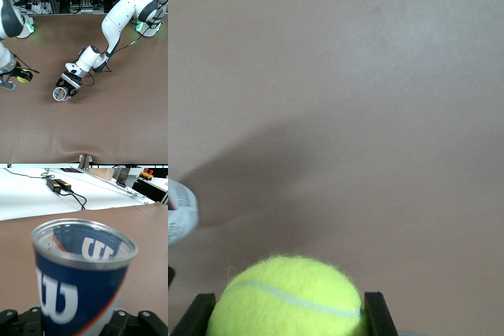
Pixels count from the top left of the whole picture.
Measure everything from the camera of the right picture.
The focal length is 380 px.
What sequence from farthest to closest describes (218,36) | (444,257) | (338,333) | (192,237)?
(444,257) → (192,237) → (218,36) → (338,333)

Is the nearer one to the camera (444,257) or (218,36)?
(218,36)

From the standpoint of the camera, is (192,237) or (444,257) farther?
(444,257)

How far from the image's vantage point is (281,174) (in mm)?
476

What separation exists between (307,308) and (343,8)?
399 millimetres

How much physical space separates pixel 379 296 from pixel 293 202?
1.125ft

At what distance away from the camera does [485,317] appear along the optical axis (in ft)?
1.75

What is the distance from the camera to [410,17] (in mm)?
457

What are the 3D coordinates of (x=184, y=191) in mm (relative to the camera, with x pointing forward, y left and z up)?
(407, 170, -26)

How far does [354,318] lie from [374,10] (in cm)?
40.2

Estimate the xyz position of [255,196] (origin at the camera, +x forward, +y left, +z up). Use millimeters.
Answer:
(478, 104, -37)

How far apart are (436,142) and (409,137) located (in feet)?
0.12

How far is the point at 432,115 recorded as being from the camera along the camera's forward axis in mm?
479

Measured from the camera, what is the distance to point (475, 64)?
1.551ft

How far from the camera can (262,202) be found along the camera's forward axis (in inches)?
18.88

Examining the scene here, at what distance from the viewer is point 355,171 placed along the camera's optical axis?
0.48 metres

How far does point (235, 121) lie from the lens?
1.508ft
